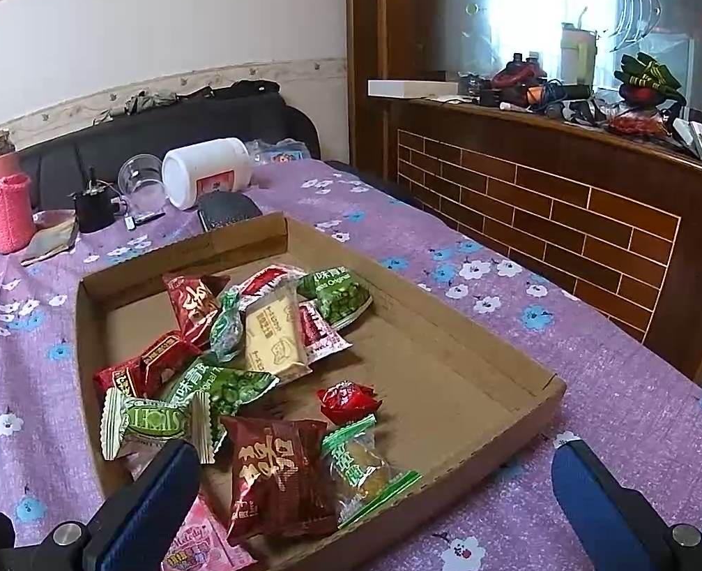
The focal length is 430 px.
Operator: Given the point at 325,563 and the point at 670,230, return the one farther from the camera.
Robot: The point at 670,230.
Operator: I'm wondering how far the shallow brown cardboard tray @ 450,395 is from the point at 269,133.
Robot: 152cm.
